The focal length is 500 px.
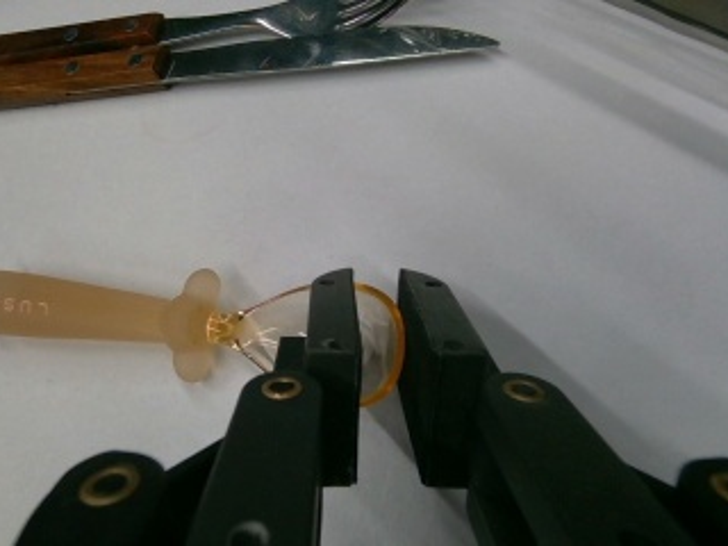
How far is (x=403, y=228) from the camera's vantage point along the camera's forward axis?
12.7cm

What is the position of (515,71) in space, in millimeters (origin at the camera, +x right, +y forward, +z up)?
(41, 140, 56)

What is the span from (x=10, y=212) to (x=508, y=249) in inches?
6.29

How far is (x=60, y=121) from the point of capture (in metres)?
0.172

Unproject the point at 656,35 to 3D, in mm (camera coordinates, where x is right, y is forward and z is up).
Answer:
(76, 136, 63)

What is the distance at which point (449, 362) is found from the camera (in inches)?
2.83

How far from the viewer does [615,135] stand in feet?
0.413

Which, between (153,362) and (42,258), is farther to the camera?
(42,258)

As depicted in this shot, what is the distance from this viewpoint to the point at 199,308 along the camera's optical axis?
0.390 feet

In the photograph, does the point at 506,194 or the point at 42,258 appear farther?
the point at 42,258

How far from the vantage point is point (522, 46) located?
0.469 feet

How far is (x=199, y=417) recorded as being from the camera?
0.382 feet

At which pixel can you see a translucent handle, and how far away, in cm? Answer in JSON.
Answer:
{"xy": [58, 308], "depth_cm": 12.0}

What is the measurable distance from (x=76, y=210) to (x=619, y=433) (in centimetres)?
16.1

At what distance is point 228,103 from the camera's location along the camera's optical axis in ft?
0.516

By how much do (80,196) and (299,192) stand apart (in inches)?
3.01

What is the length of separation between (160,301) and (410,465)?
0.072 m

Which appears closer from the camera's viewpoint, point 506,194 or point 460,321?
point 460,321
